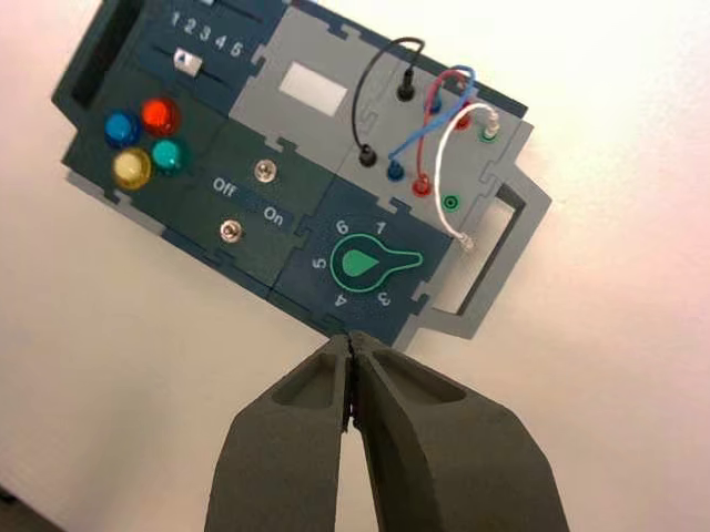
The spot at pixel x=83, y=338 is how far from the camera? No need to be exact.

The camera is 46cm from the spot at pixel x=83, y=338.

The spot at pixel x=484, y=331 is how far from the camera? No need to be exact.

The camera is 43cm from the spot at pixel x=484, y=331.

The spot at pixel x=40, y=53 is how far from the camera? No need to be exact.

The camera is 47cm from the spot at pixel x=40, y=53.

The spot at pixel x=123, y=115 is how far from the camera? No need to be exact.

The camera is 36cm from the spot at pixel x=123, y=115.

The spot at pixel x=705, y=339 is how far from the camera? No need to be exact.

The camera is 41cm from the spot at pixel x=705, y=339.

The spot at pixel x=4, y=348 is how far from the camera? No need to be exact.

The camera is 47cm from the spot at pixel x=4, y=348.

